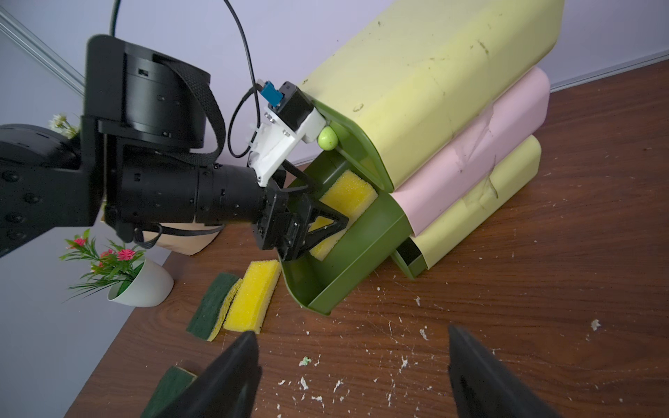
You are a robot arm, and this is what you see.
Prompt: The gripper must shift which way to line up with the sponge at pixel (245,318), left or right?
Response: I'm going with left.

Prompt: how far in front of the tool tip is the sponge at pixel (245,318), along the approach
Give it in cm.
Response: About 21.1 cm along the axis.

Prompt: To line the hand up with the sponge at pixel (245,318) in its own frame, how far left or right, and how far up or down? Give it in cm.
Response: You'd move 16.7 cm left and 24.2 cm down.

